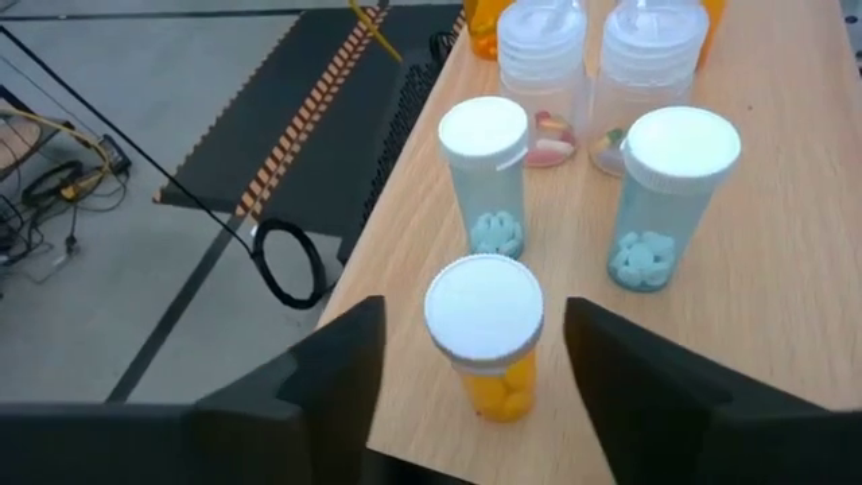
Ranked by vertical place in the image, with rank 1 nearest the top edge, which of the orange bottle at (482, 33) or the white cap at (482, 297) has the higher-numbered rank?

The white cap

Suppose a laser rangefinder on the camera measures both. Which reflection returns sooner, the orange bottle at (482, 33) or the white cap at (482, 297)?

The white cap

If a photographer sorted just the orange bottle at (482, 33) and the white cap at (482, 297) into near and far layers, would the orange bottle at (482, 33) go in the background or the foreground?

The background

